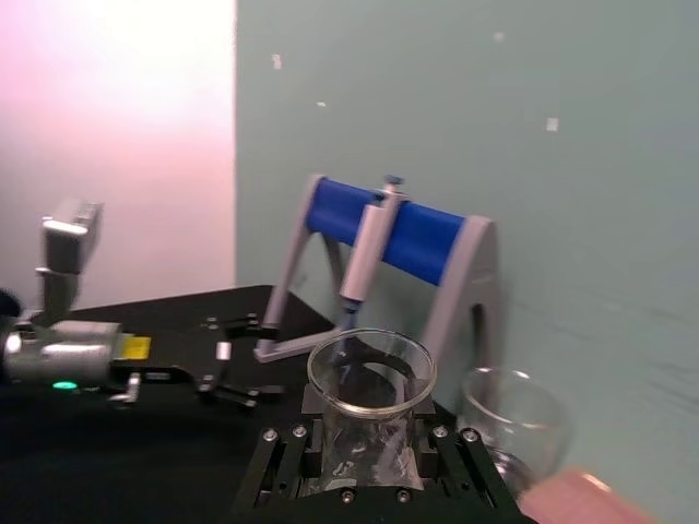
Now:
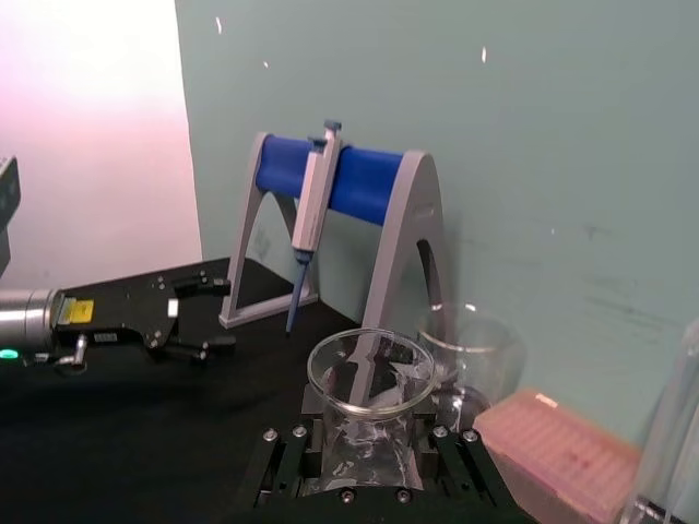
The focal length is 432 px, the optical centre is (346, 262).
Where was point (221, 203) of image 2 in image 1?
[260, 231]
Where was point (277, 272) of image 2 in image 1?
[317, 309]
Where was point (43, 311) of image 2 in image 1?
[104, 347]
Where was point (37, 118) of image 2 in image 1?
[96, 138]
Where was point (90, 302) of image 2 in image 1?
[146, 340]
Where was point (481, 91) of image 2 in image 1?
[545, 160]
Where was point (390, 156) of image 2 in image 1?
[451, 217]
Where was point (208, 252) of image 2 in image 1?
[241, 279]
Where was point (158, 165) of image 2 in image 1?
[203, 189]
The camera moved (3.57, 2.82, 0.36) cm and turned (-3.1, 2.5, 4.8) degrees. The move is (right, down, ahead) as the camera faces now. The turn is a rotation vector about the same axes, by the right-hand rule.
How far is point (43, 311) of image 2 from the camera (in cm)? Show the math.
Same point in image 1: (104, 347)
Lens distortion: small
Without the rotation = (104, 347) rotated by (3.1, -2.5, -4.8) degrees = (89, 346)
Disparity in x = 89 - 43 = 46 px
Pixels from centre = 89 - 346 = -257 px
Depth = (focal length * move right - pixels from centre * move ahead) / disparity = (432 * 3.57 - (-257) * 0.36) / 46 = (1542.24 - (-92.52)) / 46 = 1634.76 / 46 = 35.5 cm
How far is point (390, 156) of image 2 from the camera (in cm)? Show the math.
Same point in image 1: (451, 217)
Lens distortion: small
Without the rotation = (451, 217) rotated by (3.1, -2.5, -4.8) degrees = (427, 186)
Disparity in x = 427 - 390 = 37 px
Pixels from centre = 427 - 346 = 81 px
Depth = (focal length * move right - pixels from centre * move ahead) / disparity = (432 * 3.57 - 81 * 0.36) / 37 = (1542.24 - 29.16) / 37 = 1513.08 / 37 = 40.9 cm
